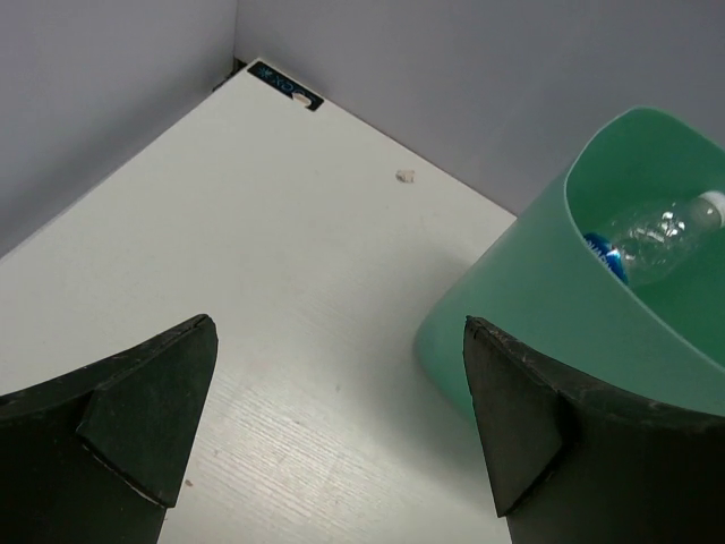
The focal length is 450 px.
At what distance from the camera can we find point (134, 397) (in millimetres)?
95

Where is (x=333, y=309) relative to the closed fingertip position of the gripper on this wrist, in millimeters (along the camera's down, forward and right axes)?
(19, 322, -16)

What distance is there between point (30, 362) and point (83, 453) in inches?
14.32

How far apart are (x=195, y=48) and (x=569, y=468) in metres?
0.618

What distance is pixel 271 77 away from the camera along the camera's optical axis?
24.11 inches

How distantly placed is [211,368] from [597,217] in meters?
0.404

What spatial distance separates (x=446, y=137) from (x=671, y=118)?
277mm

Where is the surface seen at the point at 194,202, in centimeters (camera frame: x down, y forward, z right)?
(-8.1, 48.5, -17.4)

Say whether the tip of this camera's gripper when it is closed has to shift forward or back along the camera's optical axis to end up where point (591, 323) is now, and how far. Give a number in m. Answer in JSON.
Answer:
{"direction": "forward", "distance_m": 0.111}

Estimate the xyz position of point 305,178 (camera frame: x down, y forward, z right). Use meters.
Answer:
(-0.120, 0.546, -0.060)

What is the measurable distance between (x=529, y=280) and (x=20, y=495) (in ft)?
0.906

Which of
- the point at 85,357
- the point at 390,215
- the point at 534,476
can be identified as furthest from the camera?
the point at 390,215

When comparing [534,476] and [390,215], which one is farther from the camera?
[390,215]

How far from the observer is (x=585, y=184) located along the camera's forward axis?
0.392 m

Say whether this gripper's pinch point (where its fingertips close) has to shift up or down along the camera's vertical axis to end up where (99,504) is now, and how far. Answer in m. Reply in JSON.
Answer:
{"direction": "down", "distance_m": 0.026}

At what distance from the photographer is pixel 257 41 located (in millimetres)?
608

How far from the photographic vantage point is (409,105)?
580 millimetres

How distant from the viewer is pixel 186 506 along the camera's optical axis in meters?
0.348

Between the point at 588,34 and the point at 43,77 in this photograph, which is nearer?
the point at 43,77

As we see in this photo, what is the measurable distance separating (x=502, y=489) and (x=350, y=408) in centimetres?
32.8

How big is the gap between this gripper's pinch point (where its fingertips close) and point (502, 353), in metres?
0.058

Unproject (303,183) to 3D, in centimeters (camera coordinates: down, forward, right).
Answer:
(-11.3, 54.2, -6.2)

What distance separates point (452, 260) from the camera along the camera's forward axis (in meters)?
0.554

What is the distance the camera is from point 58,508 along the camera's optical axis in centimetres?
7.3

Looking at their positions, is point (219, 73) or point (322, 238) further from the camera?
point (219, 73)

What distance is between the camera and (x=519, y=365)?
0.323 feet

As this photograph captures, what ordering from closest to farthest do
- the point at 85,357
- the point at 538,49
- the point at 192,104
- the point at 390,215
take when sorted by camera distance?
the point at 85,357, the point at 538,49, the point at 390,215, the point at 192,104
